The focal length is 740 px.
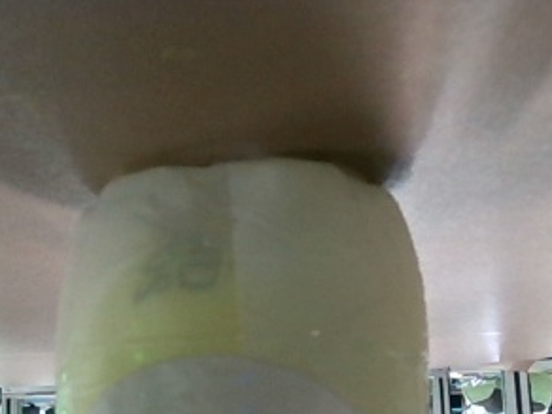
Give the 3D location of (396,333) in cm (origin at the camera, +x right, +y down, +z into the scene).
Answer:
(2.1, 2.2, 12.4)

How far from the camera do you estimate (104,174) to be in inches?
5.72

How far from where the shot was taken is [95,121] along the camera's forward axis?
120 mm

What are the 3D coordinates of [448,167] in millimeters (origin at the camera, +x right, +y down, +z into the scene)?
(35, -8, 148)

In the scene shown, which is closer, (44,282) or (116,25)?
(116,25)

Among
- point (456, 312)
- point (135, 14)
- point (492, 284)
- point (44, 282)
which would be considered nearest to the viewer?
point (135, 14)

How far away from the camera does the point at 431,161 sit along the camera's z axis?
0.470 ft

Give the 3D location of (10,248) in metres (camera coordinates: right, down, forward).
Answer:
(-0.073, 0.012, 0.207)

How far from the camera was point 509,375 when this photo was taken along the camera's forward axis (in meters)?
1.29

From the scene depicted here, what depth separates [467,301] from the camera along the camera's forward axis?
1.193 feet

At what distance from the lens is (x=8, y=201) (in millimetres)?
161

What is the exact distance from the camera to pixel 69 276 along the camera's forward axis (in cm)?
13.6

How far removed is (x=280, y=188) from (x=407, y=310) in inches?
1.25

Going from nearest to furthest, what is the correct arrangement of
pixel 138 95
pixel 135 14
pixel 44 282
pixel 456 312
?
pixel 135 14, pixel 138 95, pixel 44 282, pixel 456 312

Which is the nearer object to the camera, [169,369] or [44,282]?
[169,369]

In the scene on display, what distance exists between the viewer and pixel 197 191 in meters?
0.12

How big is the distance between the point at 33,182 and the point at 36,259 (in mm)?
80

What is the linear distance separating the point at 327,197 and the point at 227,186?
17 mm

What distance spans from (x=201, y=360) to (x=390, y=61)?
5.2 centimetres

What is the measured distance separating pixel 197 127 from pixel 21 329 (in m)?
0.33

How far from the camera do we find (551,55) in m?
0.10

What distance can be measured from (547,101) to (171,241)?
0.212 feet

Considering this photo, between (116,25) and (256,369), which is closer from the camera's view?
(116,25)
